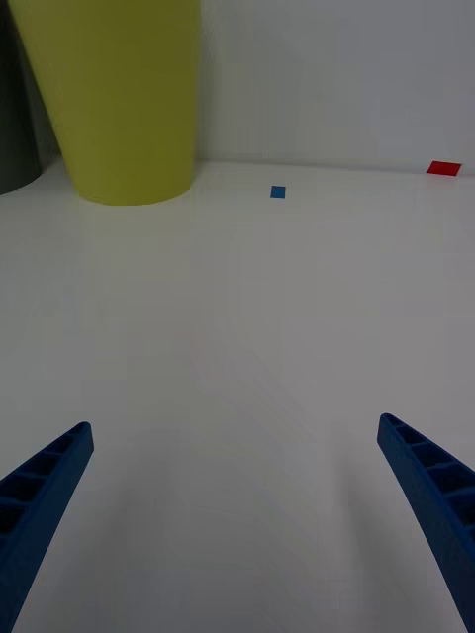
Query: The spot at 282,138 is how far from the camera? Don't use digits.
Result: Fifty-seven centimetres.
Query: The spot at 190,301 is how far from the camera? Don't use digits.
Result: Thirty-three centimetres.
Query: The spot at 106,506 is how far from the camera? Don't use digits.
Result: Twenty centimetres.
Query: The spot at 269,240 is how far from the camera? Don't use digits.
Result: Forty-one centimetres.
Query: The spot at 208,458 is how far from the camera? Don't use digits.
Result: Twenty-two centimetres.
